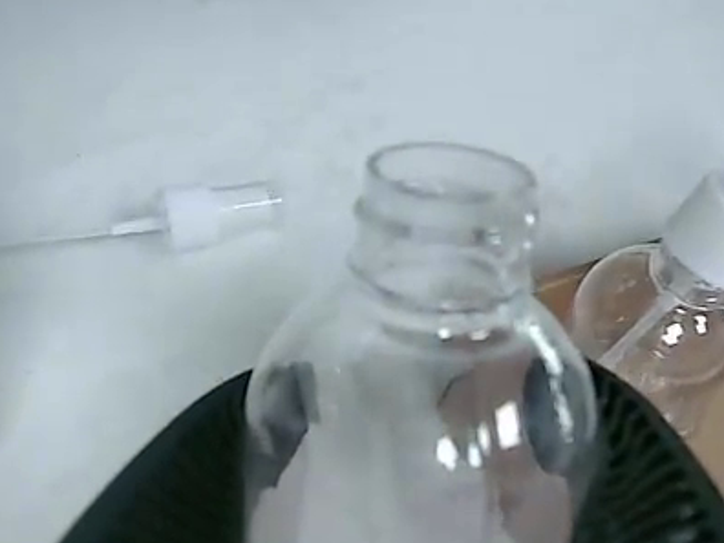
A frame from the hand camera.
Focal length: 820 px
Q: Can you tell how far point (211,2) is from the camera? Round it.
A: It's 16 inches away.
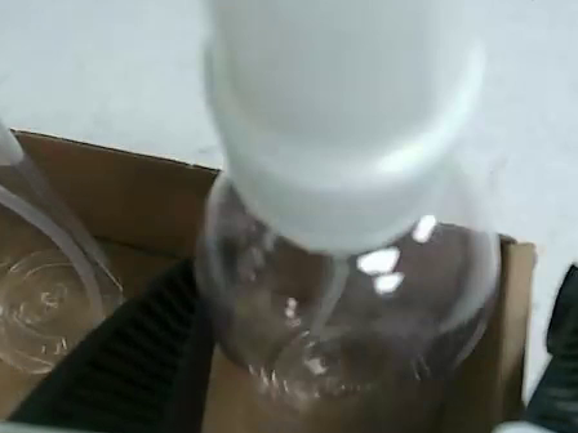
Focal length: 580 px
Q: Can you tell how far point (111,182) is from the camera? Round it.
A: It's 6 inches away.
